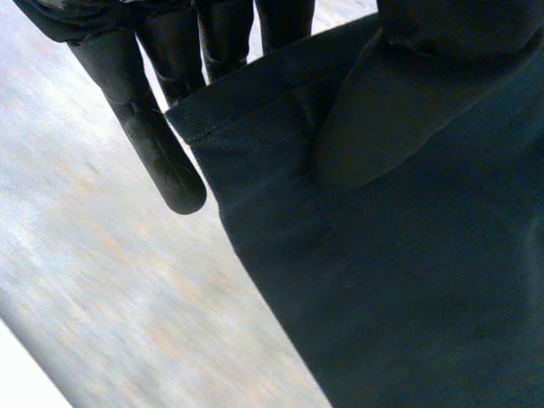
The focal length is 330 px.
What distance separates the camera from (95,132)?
662mm

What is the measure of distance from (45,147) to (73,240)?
7.88 inches

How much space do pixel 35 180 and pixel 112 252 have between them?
0.712 ft

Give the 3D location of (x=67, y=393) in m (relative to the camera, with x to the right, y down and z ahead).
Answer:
(-0.354, 0.322, 0.571)

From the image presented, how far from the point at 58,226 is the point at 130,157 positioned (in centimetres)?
18.7

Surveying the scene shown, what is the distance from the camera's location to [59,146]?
0.657 meters

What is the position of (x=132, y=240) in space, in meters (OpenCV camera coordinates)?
(-0.261, 0.062, 0.619)

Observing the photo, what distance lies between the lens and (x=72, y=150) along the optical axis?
2.148 feet

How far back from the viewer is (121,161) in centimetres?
64.9

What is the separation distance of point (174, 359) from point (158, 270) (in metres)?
0.156

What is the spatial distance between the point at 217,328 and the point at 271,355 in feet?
0.345

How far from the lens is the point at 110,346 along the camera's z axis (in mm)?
583

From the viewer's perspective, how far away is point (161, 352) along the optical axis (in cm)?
57.9

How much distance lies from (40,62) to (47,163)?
0.743 ft

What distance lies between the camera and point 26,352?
0.581 m

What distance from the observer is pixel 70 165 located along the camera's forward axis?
0.649 m

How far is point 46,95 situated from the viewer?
2.226 ft

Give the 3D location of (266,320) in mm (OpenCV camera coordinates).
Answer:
(-11, 199, 584)
